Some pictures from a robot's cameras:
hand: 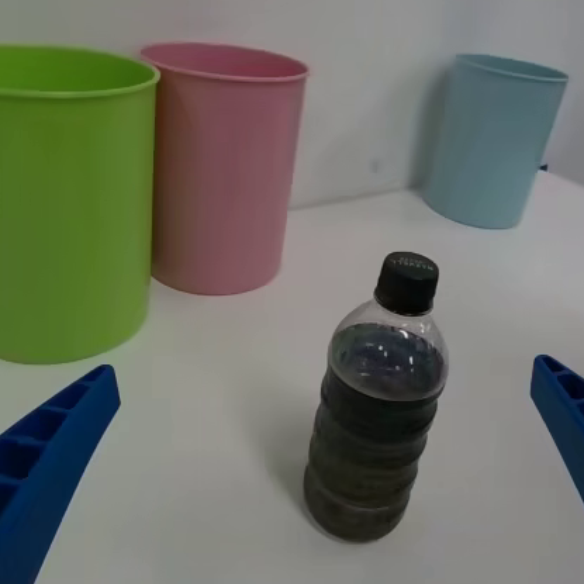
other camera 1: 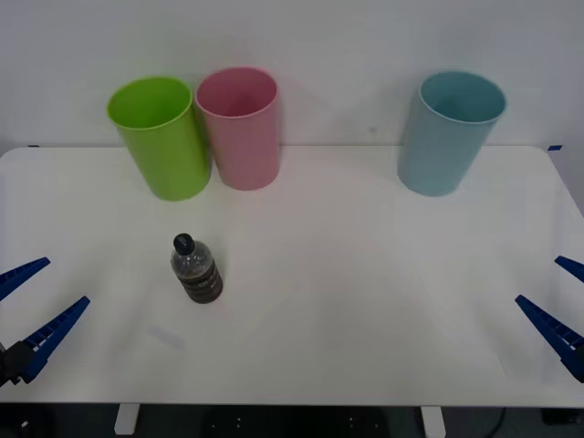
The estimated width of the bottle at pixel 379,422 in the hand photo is 6.5 cm.
